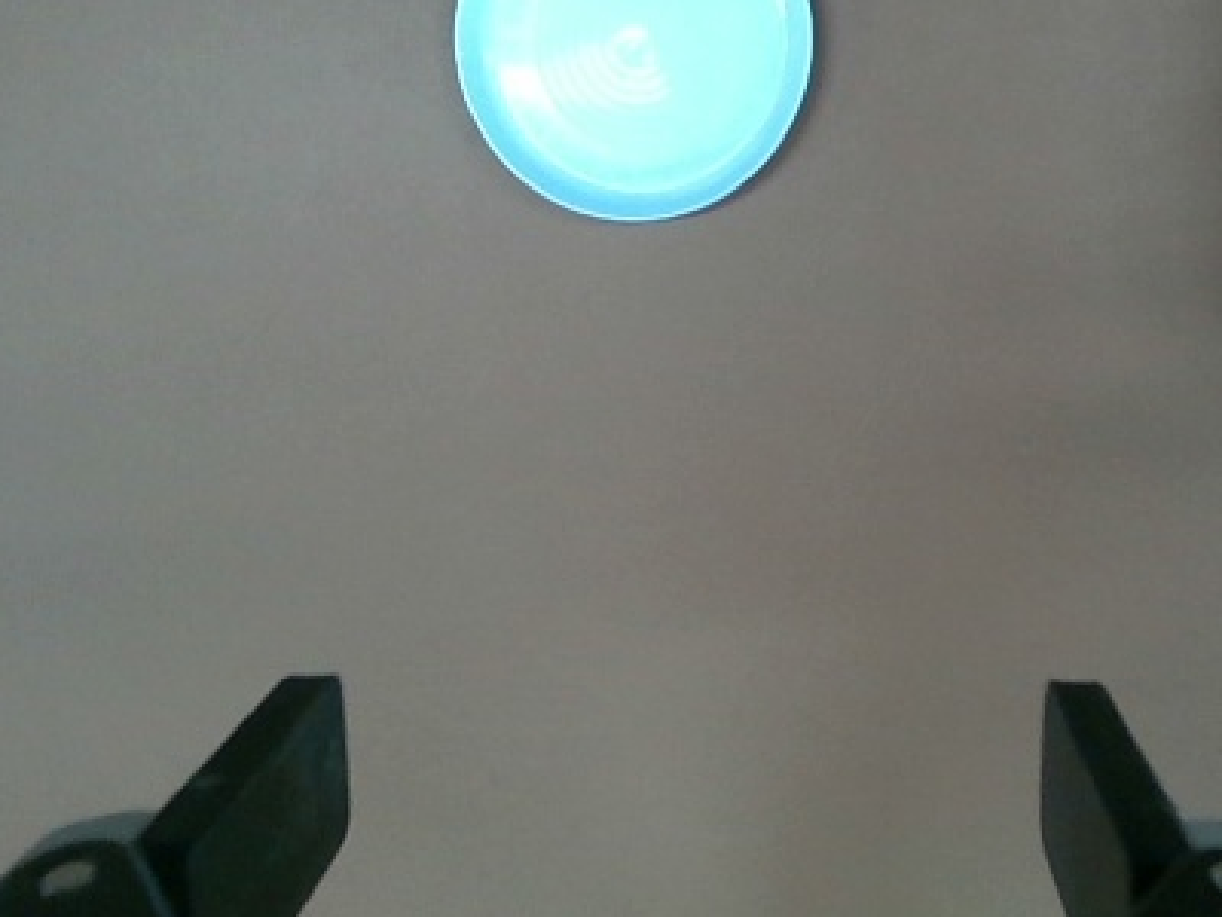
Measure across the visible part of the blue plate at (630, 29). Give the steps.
Real span ≈ 18.5 cm
Edges: (456, 36), (811, 36)
Span in the image = 811 - 456 = 355 px
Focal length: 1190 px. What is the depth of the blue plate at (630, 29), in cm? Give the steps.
Depth = focal length · real span / span in the image = 1190 · 18.5 / 355 = 62.0 cm
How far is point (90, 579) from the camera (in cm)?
68.5
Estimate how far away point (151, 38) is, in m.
0.641
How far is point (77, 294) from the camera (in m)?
0.662
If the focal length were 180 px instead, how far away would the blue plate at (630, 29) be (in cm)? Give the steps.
Depth = focal length · real span / span in the image = 180 · 18.5 / 355 = 9.4 cm
